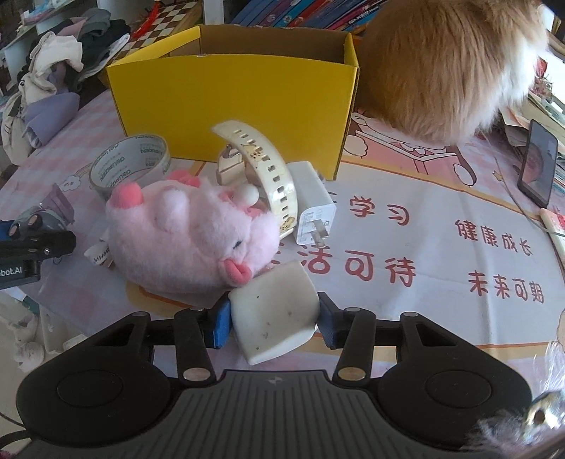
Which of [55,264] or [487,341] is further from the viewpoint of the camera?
[55,264]

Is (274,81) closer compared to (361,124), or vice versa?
(274,81)

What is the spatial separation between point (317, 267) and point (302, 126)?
0.123 m

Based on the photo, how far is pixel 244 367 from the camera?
152 millimetres

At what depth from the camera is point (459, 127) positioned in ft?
0.939

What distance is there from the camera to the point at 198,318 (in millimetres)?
95

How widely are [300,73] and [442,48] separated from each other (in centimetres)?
24.7

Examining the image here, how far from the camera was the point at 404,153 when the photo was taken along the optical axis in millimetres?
297

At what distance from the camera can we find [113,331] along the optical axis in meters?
0.071

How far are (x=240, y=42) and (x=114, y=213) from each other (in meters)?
0.347

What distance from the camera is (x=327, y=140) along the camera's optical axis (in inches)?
8.87

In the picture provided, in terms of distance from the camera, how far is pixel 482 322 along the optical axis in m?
0.165

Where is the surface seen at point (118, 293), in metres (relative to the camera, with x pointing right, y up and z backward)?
(-0.121, -0.046, -0.179)

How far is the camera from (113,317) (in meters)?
0.167

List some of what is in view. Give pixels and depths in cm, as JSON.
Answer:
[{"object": "plush pig", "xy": [187, 237], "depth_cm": 13.8}, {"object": "yellow box", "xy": [233, 95], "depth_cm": 20.4}, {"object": "white sponge", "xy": [274, 314], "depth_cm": 12.6}]

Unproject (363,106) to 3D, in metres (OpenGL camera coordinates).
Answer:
(0.143, 0.202, -0.363)

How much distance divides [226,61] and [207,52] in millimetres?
244

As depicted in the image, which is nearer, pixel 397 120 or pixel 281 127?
pixel 281 127
